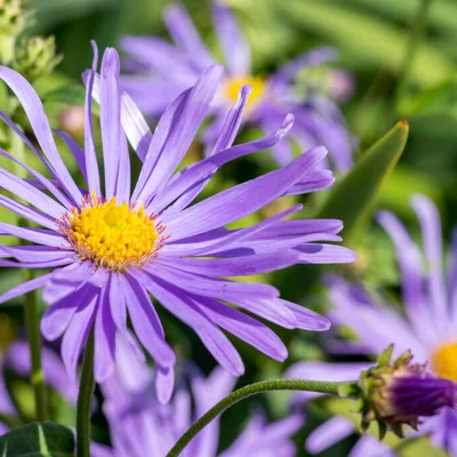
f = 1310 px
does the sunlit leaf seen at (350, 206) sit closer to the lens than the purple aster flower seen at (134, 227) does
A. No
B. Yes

A

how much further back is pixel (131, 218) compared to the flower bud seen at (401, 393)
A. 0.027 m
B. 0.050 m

A

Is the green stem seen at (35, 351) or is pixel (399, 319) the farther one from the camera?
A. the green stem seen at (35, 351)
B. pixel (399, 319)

B

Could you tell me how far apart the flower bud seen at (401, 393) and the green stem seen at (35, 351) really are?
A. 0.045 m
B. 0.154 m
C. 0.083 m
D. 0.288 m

A

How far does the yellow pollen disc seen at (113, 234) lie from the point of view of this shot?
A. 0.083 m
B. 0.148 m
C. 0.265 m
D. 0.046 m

B

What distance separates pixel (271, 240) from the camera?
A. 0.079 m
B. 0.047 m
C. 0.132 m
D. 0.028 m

C

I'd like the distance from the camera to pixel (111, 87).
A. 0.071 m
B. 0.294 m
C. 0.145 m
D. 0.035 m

C

